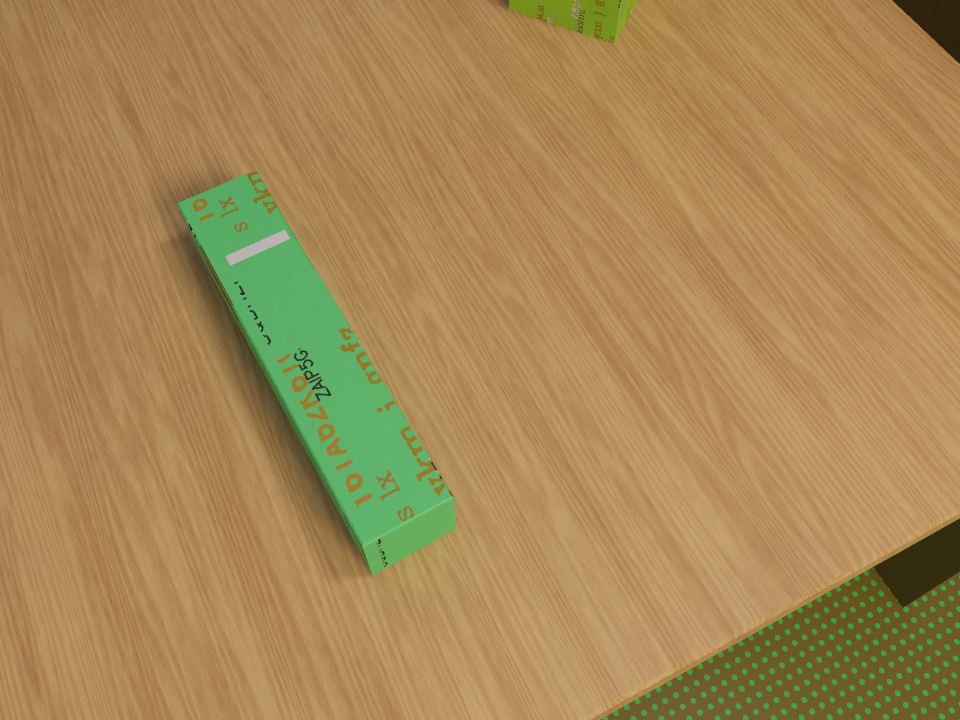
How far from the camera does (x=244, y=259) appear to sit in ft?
1.40

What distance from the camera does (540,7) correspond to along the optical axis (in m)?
0.55

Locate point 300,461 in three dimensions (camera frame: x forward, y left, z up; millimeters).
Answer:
(419, 81, -46)

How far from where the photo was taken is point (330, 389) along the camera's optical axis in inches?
15.45

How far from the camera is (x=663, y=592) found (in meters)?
0.39

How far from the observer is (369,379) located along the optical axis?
0.40 metres

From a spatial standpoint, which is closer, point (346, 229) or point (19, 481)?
point (19, 481)

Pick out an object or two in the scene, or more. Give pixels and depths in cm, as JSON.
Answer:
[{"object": "box", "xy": [320, 374], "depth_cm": 39.6}]

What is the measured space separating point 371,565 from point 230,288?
140mm

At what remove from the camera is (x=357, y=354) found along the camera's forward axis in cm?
40.1

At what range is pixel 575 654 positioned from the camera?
377 millimetres

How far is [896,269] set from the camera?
47.0 cm

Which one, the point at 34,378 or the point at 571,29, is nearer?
the point at 34,378

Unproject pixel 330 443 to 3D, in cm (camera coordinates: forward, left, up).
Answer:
(38.0, 6.2, -3.4)

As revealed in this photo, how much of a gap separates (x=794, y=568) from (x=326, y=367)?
0.715 ft

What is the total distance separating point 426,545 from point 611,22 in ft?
1.06

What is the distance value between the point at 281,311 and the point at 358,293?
0.197 ft

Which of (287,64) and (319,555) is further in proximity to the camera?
(287,64)
